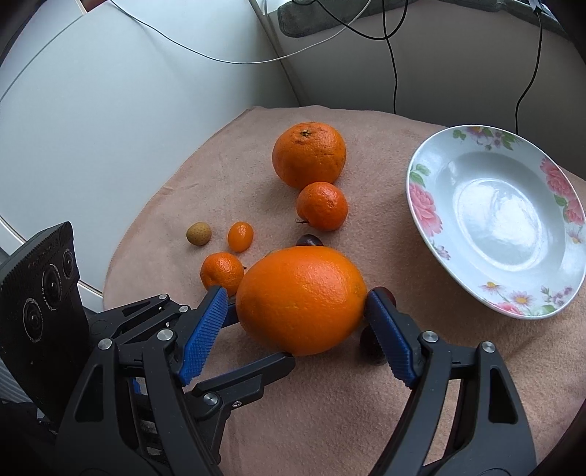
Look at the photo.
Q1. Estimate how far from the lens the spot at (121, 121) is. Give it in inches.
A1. The camera is 9.5 inches from the spot at (121, 121).

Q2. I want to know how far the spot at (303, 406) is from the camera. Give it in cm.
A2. Roughly 11.2 centimeters from the viewpoint.

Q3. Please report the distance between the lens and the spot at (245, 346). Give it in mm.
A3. About 150 millimeters from the camera.

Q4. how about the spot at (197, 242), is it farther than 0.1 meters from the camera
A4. Yes.

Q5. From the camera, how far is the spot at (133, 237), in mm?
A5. Somewhere near 304 millimeters.

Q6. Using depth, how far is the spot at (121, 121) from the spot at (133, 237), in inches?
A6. That's roughly 7.5 inches.

